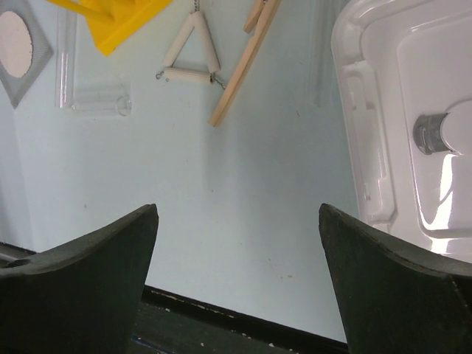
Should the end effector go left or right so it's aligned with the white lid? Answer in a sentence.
In this image, the white lid sits on the gripper's right.

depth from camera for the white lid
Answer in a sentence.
The distance from the camera to the white lid is 20.7 centimetres.

